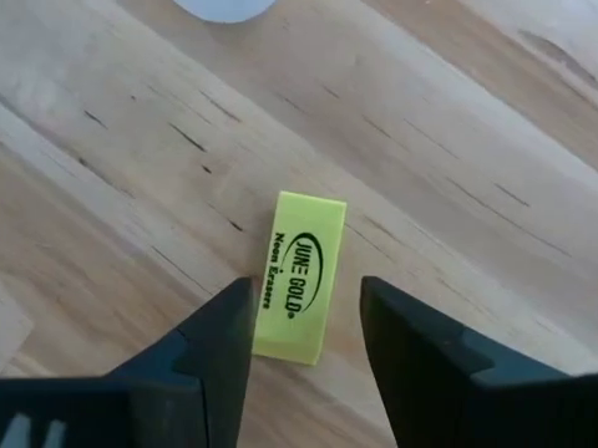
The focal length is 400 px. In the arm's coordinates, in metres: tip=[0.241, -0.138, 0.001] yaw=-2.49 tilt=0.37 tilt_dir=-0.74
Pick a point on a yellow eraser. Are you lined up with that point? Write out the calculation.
Yellow eraser: at (302, 264)
Going straight down, the gripper lands at: (312, 289)
Offset right in the picture ≈ -0.002 m
Offset up in the picture ≈ 0.007 m
Picture right, in the arm's axes = (cos(yaw), sin(yaw)) = (cos(-2.49), sin(-2.49)) = (-0.795, -0.606)
Picture up, in the arm's axes = (-sin(yaw), cos(yaw)) = (0.606, -0.795)
Move = offset right · picture right + offset up · picture up = -0.002 · (-0.795, -0.606) + 0.007 · (0.606, -0.795) = (0.006, -0.004) m
New position = tip + move = (0.241, -0.138) + (0.006, -0.004) = (0.247, -0.142) m
Length of the move = √(0.006² + (-0.004)²) = 0.007 m
Lined up (within 0.02 m)? 0.007 < 0.02, so yes
